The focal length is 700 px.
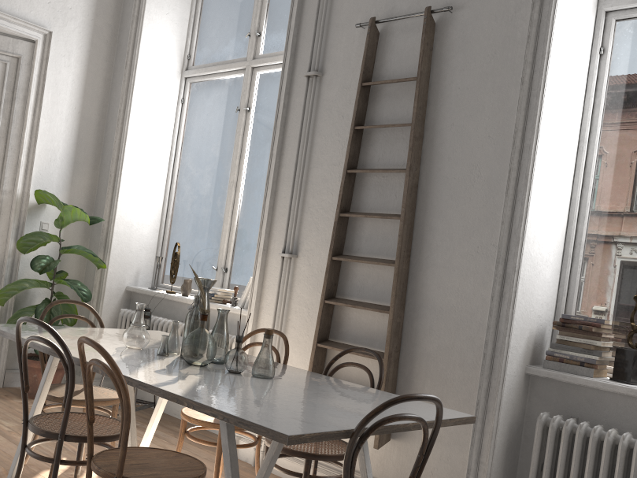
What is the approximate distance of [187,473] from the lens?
257 cm

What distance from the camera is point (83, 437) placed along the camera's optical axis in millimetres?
2858

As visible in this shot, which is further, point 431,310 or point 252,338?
point 252,338

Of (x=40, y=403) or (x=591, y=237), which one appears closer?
(x=40, y=403)

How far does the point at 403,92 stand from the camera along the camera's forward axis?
4.02 meters

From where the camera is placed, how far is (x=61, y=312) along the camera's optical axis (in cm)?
571

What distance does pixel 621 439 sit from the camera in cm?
309

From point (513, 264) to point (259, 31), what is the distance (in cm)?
321

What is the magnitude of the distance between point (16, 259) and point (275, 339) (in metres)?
2.50

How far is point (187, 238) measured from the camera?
5985 millimetres

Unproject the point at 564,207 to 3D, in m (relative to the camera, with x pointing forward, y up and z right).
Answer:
(3.72, 0.16, 1.29)

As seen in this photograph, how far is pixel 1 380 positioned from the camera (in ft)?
18.1

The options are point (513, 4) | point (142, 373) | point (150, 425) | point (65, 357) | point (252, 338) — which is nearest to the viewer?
point (142, 373)

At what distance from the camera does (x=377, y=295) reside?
394 centimetres

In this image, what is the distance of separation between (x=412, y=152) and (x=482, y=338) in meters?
1.06

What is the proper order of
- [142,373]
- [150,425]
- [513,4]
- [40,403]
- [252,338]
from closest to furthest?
[142,373] < [40,403] < [513,4] < [150,425] < [252,338]

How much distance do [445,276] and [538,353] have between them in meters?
0.62

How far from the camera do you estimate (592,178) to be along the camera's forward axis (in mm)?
3743

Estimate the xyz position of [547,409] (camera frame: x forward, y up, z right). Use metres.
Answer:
(3.50, -0.85, 1.14)

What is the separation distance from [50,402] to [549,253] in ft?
12.5

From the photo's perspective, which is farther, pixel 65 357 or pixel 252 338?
pixel 252 338

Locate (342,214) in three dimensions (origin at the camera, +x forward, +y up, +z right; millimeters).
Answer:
(4061, 140, 140)

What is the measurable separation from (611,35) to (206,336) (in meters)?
2.63
